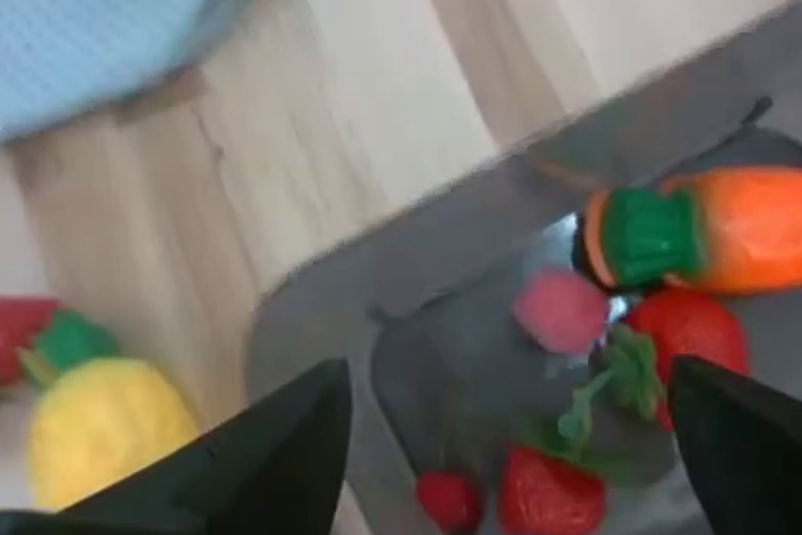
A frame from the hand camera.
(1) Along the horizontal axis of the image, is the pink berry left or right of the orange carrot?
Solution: left
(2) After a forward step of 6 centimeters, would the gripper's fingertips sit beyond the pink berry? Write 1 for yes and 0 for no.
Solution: 0
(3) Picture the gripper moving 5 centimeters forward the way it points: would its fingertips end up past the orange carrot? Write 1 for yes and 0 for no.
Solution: 0
